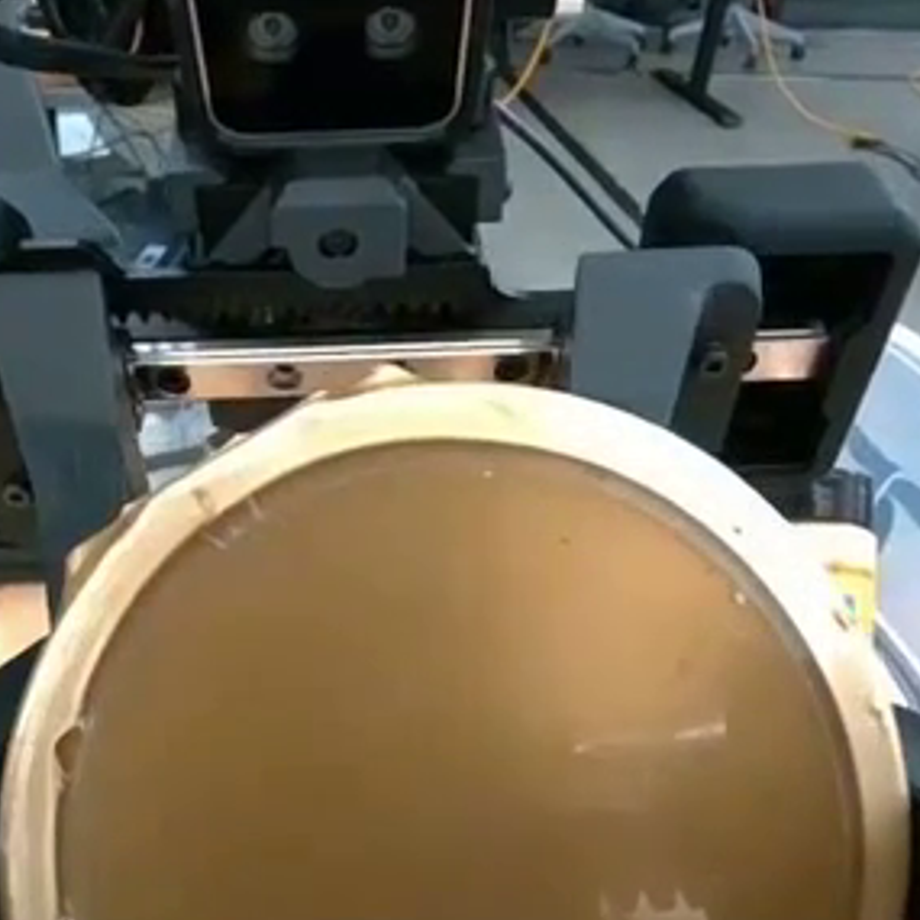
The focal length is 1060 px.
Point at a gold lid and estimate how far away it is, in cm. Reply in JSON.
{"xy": [453, 828], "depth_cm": 7.1}
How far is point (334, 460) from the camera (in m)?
0.071
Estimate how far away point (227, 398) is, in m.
0.176
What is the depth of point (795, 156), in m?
3.487
